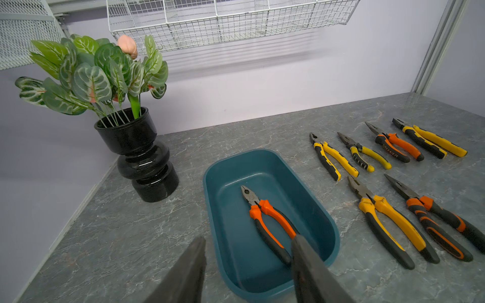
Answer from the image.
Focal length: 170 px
Q: Which direction would be a mistaken instruction for sliding from the black vase at (145, 166) over to the orange-handled pliers at (260, 205) in this image, left or right?
A: Left
Q: Judging by the camera image, is 'the gripper is not to the left of the yellow-handled pliers at (322, 147)' false or true?
A: False
Q: Seen by the camera, which item is not farther left, the orange-handled pliers at (260, 205) or the black vase at (145, 166)?
A: The orange-handled pliers
Q: Which direction, left or right, would a camera pan that heads toward the yellow-handled pliers at (322, 147)?
A: Right
